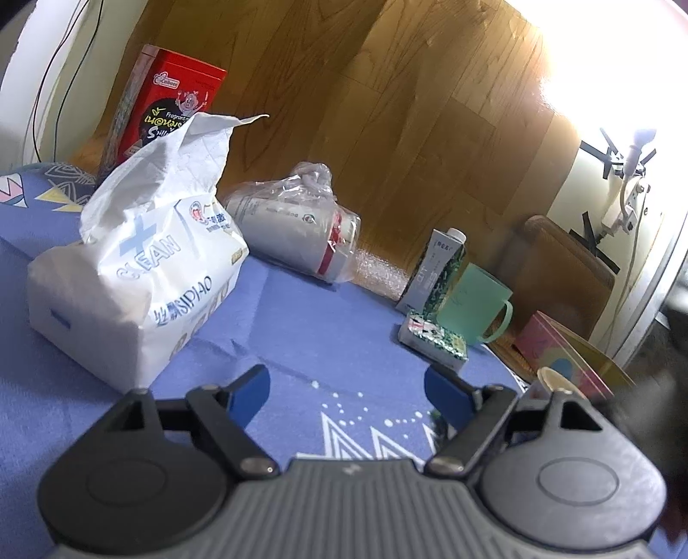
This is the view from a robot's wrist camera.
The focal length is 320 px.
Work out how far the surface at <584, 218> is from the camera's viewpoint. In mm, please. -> 489 mm
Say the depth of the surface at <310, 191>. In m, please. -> 0.372 m
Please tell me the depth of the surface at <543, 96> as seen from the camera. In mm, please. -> 382 mm
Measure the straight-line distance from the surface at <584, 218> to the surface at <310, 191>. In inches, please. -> 20.5 in
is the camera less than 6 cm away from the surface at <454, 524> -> yes
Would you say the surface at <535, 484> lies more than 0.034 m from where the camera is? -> yes
